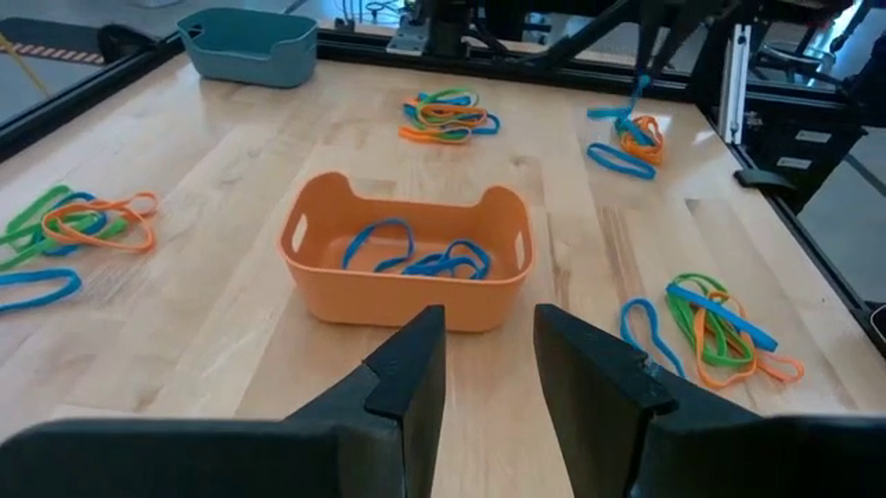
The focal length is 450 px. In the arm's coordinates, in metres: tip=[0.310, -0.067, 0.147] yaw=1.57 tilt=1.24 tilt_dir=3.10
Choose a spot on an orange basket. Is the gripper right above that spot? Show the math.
Orange basket: at (352, 296)
Where the gripper would land: below the image
Error right in the image ≈ -0.054 m
Error up in the image ≈ 0.116 m
Image right, in the arm's axes = (cos(yaw), sin(yaw)) = (cos(1.57), sin(1.57)) = (0.001, 1.000)
Image up, in the arm's axes = (-sin(yaw), cos(yaw)) = (-1.000, 0.001)
Move = error right × image right + error up × image up = -0.054 × (0.001, 1.000) + 0.116 × (-1.000, 0.001) = (-0.116, -0.054) m
New position = tip + move = (0.310, -0.067) + (-0.116, -0.054) = (0.194, -0.121) m
Distance to move = √((-0.116)² + (-0.054)²) = 0.128 m
Lined up (within 0.02 m)? 0.128 ≥ 0.02, so no
